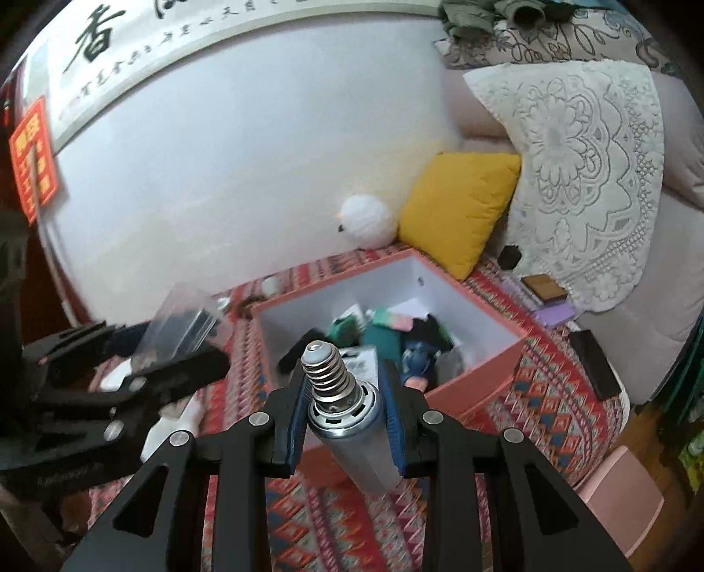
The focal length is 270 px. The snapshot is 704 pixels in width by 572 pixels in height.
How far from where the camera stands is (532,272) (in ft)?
2.08

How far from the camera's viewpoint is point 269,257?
964 mm

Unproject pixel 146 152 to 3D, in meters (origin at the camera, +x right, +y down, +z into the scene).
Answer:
(-0.704, -0.518, 0.657)

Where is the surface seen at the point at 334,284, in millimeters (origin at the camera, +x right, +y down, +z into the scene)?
(-24, -33, 577)

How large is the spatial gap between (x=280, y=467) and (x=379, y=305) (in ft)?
1.94

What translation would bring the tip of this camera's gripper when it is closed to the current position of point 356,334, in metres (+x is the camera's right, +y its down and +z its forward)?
(0.020, 0.035, 0.424)

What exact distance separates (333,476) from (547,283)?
2.142 ft

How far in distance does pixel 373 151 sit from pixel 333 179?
0.18 metres

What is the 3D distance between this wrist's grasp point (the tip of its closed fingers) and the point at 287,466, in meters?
0.07

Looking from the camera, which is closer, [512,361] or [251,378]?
[512,361]

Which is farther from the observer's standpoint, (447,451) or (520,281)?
(520,281)

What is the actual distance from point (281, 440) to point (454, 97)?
1066 millimetres

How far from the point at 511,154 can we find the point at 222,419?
3.279 feet

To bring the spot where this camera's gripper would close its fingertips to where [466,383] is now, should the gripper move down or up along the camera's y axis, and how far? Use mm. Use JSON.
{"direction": "down", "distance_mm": 79}

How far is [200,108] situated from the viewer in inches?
25.21

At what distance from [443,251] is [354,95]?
612 mm

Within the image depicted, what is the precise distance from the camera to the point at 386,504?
0.986 ft

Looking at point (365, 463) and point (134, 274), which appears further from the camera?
point (134, 274)

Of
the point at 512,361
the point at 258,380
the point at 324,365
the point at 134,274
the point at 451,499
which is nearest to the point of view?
the point at 451,499

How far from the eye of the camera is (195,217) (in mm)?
827

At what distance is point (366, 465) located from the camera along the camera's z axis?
110 mm

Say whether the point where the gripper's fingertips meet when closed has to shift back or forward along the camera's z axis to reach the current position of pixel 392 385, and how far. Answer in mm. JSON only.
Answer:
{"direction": "back", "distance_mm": 30}

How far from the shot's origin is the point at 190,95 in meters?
0.60

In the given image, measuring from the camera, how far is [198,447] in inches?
2.55

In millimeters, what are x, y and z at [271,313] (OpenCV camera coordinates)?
(-155, 28, 552)

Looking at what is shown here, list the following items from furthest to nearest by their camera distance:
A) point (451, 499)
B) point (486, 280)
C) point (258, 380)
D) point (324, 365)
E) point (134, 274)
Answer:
point (134, 274) → point (486, 280) → point (258, 380) → point (324, 365) → point (451, 499)

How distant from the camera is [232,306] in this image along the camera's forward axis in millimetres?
830
